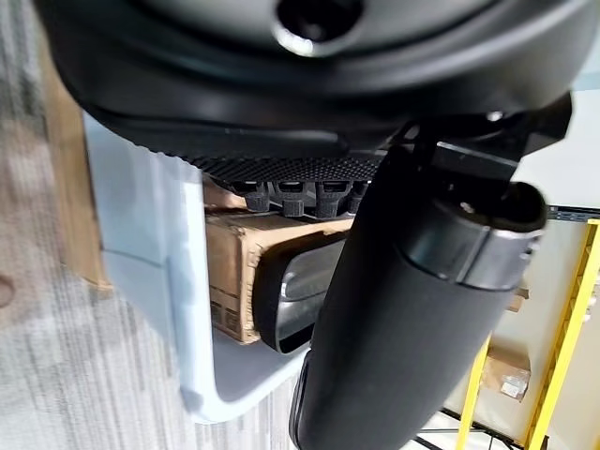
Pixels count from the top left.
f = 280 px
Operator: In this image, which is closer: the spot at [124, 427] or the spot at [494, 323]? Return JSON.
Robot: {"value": "spot at [494, 323]"}
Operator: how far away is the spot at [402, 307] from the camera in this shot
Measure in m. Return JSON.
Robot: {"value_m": 0.063}
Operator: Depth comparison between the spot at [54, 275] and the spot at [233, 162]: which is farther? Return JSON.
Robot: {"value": "spot at [54, 275]"}
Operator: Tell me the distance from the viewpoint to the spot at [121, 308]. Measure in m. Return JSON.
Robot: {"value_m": 0.617}
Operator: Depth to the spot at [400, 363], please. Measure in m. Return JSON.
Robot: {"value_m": 0.069}
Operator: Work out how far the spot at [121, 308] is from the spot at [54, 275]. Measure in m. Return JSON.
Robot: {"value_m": 0.144}
